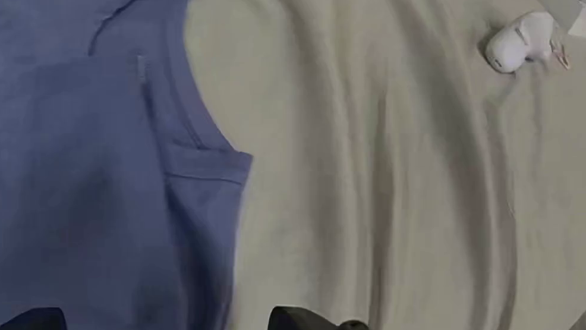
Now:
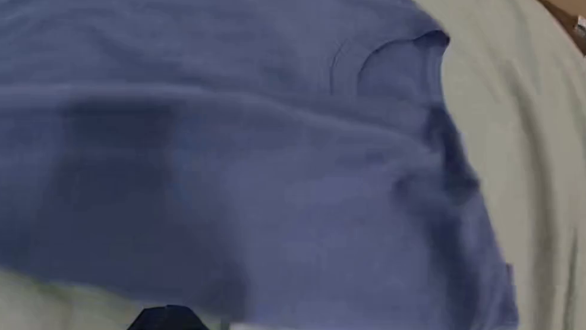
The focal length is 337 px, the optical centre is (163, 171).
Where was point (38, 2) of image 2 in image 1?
out of view
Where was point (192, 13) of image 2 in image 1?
out of view
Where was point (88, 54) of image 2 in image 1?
out of view
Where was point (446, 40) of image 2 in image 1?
out of view
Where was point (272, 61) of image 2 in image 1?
[24, 52]
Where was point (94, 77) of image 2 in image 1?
out of view
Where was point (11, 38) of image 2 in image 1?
out of view
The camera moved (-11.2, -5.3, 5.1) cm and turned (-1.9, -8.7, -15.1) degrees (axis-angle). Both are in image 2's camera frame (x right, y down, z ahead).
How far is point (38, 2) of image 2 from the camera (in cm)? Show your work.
Same point in image 1: out of view, so can't triangulate
Depth by eye ≈ 26.9 cm
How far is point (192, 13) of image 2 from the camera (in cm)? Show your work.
Same point in image 1: out of view, so can't triangulate
Depth by eye ≈ 23.1 cm
